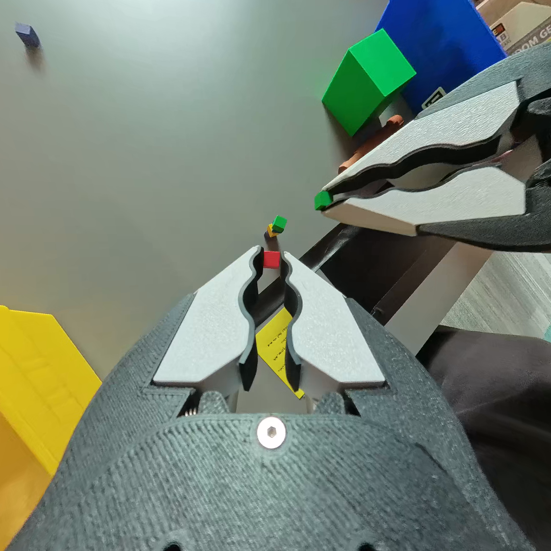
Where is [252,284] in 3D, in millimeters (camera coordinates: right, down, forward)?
(-10, 4, 104)

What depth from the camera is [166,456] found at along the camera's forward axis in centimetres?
4.7

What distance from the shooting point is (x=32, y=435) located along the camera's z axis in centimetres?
10.0

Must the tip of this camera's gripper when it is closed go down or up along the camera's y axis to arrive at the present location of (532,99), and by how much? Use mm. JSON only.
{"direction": "up", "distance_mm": 65}

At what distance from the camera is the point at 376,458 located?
4.7 cm

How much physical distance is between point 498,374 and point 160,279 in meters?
0.329

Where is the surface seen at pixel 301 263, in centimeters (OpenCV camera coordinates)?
(1.3, -0.6, 11.8)

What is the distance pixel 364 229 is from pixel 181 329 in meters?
0.258

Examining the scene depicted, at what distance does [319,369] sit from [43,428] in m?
0.134

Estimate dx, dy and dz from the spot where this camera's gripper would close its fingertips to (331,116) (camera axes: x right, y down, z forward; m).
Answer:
(0.071, -0.186, 0.140)

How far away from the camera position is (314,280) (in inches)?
4.17

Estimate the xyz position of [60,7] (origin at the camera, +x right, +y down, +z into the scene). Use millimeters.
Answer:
(-206, -257, 222)

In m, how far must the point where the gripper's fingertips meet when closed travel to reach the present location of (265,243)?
0.097

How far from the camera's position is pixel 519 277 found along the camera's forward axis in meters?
1.424

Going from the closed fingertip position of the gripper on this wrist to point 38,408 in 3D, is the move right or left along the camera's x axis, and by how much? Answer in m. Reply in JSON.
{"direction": "left", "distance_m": 0.116}

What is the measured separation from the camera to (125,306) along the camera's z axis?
205 mm

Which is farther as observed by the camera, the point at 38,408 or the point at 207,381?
the point at 38,408

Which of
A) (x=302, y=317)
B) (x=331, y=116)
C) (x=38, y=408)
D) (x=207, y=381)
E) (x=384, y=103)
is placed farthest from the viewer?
(x=331, y=116)

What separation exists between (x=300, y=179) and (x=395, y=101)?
20.1 cm

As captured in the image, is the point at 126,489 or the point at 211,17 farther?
the point at 211,17

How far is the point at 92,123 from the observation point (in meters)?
0.217

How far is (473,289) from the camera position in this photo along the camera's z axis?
1311mm

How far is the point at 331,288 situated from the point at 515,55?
141 mm

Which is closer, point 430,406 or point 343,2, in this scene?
point 430,406

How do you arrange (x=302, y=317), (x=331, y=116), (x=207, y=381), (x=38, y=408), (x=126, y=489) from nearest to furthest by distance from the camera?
(x=126, y=489), (x=207, y=381), (x=302, y=317), (x=38, y=408), (x=331, y=116)

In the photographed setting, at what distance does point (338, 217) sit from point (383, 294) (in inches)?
6.28

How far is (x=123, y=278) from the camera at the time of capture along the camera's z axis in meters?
0.207
